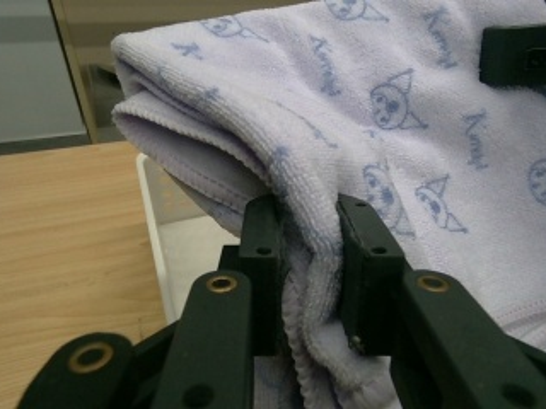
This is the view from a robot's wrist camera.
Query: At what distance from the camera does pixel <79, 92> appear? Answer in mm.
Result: 1276 millimeters.
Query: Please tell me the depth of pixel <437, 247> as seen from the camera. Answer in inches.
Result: 5.2 inches.
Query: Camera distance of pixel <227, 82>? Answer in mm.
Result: 106 millimeters.
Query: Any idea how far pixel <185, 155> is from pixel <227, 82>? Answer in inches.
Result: 1.0 inches.
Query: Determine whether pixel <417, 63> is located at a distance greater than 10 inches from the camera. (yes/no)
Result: No.
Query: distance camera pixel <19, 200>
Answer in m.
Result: 0.376 meters.
